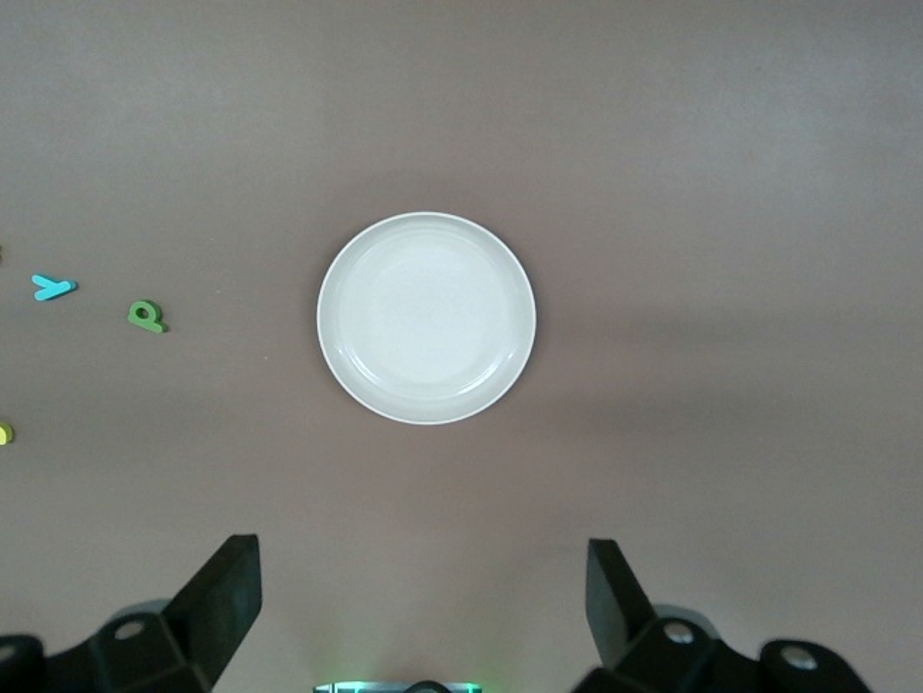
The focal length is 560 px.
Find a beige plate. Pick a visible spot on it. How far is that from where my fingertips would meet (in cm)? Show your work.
Where the fingertips would meet: at (428, 552), depth ≈ 16.4 cm
Beige plate: at (424, 316), depth ≈ 52.5 cm
Forward = object depth - fingertip depth = 52.5 - 16.4 = 36.1 cm
Right of the fingertips ≈ -2.7 cm
Down from the fingertips ≈ -9.0 cm
Distance = √(forward² + right² + down²) = √(36.1² + (-2.7)² + (-9.0)²) = 37.3 cm
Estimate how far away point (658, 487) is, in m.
0.588
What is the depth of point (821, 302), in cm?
54.0
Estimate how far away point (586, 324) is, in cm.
53.6
